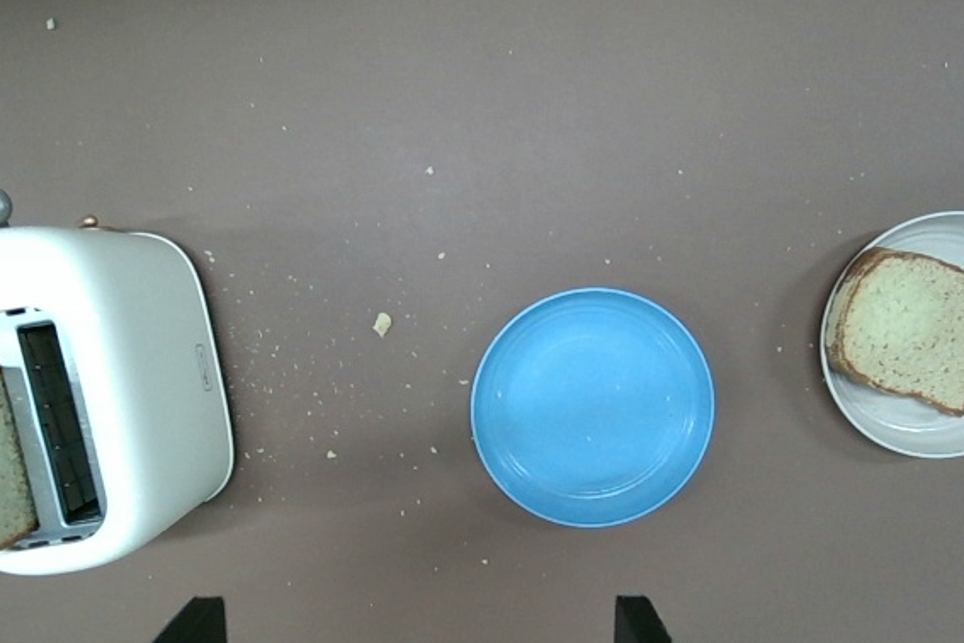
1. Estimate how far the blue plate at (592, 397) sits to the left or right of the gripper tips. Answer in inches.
4.6 inches to the right
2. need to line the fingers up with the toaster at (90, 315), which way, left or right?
Left
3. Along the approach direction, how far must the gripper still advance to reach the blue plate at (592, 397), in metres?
0.390 metres
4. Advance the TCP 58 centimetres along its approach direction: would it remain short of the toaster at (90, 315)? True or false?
False
